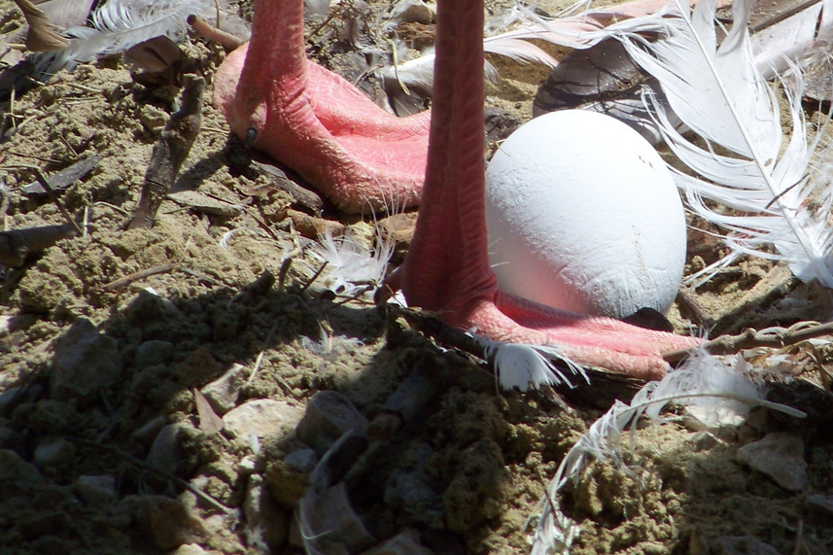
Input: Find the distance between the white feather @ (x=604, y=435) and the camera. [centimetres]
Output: About 40.3 centimetres from the camera.
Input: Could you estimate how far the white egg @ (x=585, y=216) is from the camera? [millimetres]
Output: It's about 460 millimetres away.
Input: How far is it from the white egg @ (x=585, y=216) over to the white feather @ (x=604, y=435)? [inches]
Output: approx 3.0 inches
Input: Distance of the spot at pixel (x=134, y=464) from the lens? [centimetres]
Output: It's roughly 38.5 centimetres from the lens.
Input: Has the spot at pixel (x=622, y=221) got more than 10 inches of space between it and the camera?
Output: yep
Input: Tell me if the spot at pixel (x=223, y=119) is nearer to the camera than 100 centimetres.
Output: yep
